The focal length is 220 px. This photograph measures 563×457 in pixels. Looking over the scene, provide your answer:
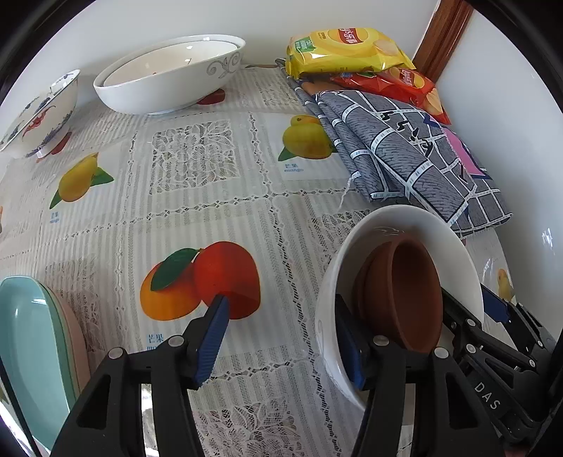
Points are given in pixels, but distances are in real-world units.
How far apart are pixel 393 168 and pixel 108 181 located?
0.826 feet

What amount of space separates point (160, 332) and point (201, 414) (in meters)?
0.061

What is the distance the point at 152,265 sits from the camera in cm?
13.4

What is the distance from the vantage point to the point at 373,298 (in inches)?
3.72

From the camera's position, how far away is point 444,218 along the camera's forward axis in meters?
0.116

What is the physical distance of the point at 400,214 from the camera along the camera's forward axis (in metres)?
0.110

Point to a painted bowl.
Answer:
(42, 113)

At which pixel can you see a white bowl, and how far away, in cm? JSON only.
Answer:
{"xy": [454, 239], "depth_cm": 11.0}

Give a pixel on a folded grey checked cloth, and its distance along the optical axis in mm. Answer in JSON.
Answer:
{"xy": [405, 158], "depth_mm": 135}

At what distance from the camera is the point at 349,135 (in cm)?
17.5

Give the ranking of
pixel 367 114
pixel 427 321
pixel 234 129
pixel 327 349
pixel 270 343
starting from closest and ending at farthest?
1. pixel 327 349
2. pixel 427 321
3. pixel 270 343
4. pixel 367 114
5. pixel 234 129

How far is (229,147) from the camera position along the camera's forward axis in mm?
184

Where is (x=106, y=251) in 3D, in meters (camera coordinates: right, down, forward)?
(-0.135, 0.005, 0.130)

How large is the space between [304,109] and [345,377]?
0.271 m

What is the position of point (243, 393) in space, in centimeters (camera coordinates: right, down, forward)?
(-2.2, 9.3, 11.2)

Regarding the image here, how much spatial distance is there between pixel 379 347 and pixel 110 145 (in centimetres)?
28.8

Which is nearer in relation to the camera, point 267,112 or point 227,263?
point 227,263

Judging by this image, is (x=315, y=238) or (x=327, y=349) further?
(x=315, y=238)

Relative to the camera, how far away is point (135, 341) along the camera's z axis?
112 mm

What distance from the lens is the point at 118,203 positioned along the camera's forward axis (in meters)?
0.147
